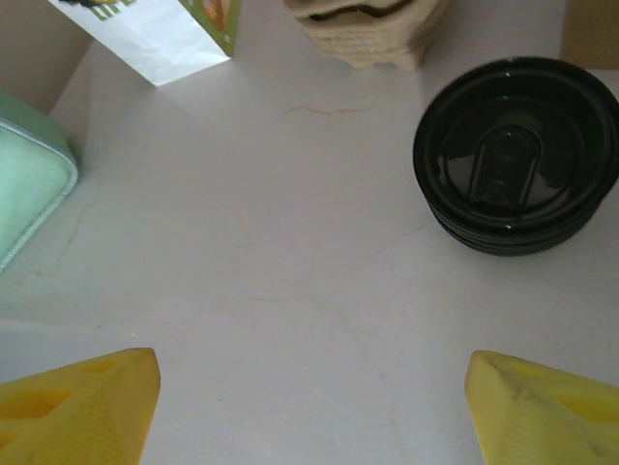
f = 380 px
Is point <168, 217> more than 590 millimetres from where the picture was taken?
Nope.
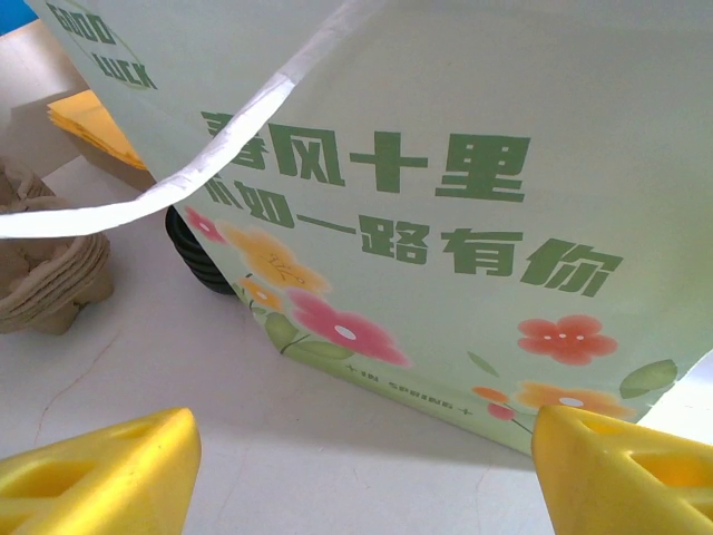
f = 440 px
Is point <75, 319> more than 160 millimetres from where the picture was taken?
Yep.
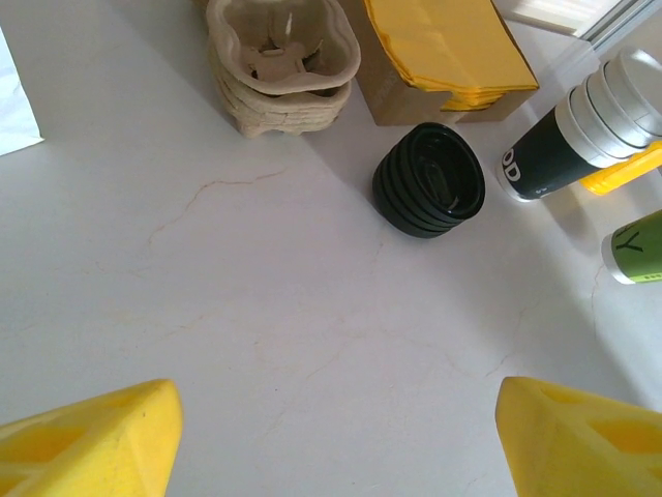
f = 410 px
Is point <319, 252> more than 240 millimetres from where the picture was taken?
Yep.
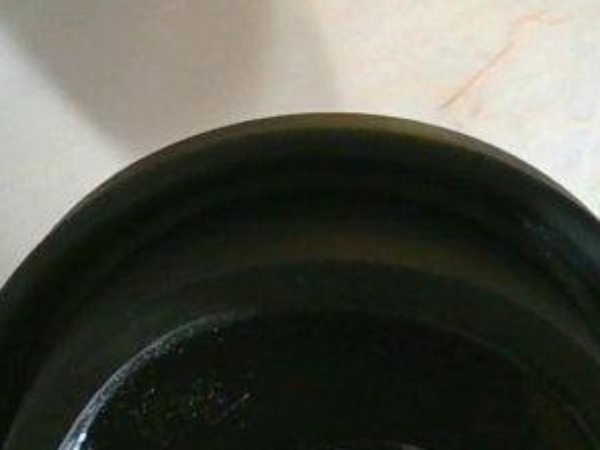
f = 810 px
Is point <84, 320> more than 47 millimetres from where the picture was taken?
Yep.
